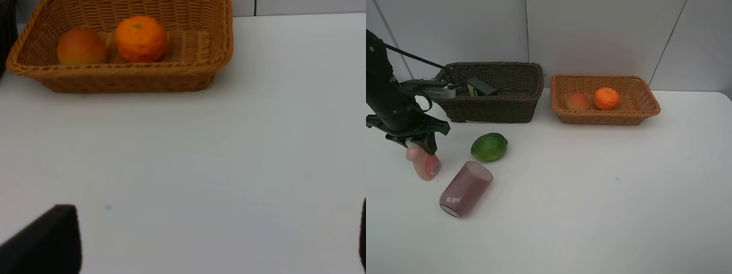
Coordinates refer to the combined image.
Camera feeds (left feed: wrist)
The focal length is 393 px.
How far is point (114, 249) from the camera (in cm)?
40.2
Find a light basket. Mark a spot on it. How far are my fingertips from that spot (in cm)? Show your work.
Where the fingertips would meet: at (216, 217), depth ≈ 12.0 cm
Light basket: at (129, 81), depth ≈ 53.4 cm
Ahead = object depth − fingertip depth = 53.4 − 12.0 = 41.4 cm
Right of the fingertips ≈ -10.9 cm
Down from the fingertips ≈ -8.2 cm
Straight-line distance = √(ahead² + right² + down²) = √(41.4² + (-10.9)² + (-8.2)²) = 43.6 cm
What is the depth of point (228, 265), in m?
0.385
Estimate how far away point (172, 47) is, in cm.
62.9
